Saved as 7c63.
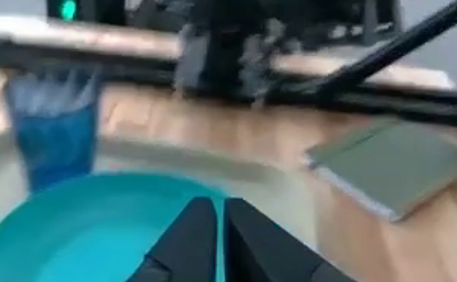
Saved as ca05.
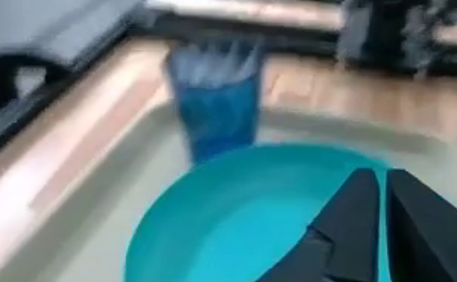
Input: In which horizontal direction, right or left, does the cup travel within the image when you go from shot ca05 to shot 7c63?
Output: left
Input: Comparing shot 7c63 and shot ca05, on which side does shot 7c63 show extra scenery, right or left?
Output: right
